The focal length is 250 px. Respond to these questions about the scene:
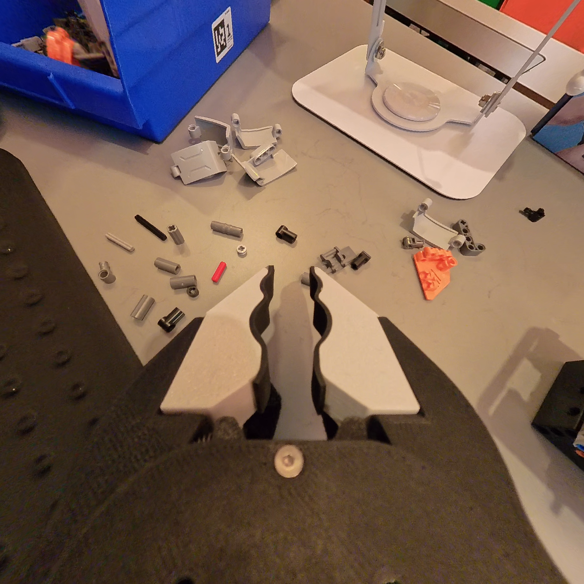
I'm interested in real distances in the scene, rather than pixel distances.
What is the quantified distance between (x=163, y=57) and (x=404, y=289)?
0.258 meters

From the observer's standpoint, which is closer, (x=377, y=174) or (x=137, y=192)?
(x=137, y=192)

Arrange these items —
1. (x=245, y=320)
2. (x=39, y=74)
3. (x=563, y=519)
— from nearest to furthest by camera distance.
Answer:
(x=245, y=320) < (x=563, y=519) < (x=39, y=74)

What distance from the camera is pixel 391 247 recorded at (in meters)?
0.200

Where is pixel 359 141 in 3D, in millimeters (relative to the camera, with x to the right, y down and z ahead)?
(68, -150, 244)

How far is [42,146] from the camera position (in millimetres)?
216

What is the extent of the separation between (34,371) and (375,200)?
0.850 feet

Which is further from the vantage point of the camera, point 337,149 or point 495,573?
point 337,149

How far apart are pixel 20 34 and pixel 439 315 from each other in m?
0.477

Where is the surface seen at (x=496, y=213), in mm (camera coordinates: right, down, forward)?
(185, -71, 222)

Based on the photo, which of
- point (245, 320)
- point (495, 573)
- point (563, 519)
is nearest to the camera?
point (495, 573)

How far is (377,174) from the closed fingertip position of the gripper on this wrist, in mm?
149

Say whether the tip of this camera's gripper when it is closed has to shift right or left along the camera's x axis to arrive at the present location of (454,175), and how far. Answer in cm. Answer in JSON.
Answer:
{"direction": "right", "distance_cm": 15.4}

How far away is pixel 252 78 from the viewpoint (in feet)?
0.908

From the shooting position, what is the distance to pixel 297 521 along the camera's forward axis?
4.2 centimetres

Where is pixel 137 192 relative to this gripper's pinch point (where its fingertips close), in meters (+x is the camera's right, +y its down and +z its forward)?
(-0.129, -0.067, 0.051)

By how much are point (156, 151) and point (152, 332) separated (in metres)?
0.171

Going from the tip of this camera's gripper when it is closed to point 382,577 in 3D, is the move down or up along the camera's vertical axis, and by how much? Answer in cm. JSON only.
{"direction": "down", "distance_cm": 5.8}

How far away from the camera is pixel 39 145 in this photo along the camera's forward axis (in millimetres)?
216

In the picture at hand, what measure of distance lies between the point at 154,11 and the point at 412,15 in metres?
0.401

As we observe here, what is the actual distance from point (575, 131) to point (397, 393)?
1.156ft

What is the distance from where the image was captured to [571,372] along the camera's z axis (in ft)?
0.522

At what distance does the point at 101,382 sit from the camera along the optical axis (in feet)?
0.432

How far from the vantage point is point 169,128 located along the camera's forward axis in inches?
9.02

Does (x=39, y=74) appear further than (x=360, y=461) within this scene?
Yes

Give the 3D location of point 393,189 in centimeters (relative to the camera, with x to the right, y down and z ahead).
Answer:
(9.3, -9.4, 22.6)

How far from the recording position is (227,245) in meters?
0.191
